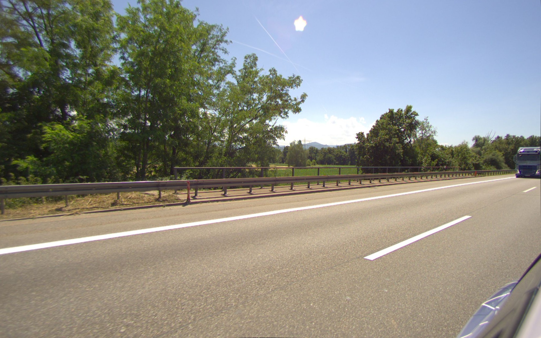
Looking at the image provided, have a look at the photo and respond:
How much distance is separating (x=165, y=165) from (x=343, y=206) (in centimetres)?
1439

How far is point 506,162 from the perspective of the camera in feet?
216

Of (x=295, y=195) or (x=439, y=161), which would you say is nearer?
(x=295, y=195)

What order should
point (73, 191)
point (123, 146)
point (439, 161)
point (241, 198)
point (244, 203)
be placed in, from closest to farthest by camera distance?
1. point (73, 191)
2. point (244, 203)
3. point (241, 198)
4. point (123, 146)
5. point (439, 161)

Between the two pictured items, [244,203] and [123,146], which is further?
[123,146]

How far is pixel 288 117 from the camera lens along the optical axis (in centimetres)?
1986

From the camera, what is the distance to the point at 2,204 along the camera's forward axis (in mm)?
7111

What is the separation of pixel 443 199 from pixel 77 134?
49.2 ft

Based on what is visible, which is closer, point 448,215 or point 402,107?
point 448,215

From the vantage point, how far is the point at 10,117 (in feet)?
42.1

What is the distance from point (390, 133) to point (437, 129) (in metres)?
11.4

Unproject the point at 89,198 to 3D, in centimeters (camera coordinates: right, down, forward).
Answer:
(-566, 102, 894)

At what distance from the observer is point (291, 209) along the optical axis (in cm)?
908

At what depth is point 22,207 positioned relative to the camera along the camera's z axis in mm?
7825

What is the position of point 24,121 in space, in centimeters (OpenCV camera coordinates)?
(-1081, -190, 1250)

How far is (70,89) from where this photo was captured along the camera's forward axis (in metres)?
13.2

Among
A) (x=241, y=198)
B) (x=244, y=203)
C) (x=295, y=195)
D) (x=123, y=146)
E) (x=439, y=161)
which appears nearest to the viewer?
(x=244, y=203)

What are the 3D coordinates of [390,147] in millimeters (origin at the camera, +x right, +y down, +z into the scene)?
(17477, -2502, 39448)

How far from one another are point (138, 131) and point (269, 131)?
7.70 metres

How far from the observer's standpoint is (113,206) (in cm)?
821

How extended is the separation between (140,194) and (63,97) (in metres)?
7.73

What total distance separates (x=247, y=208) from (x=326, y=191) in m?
6.55

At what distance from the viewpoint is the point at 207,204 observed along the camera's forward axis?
30.9ft
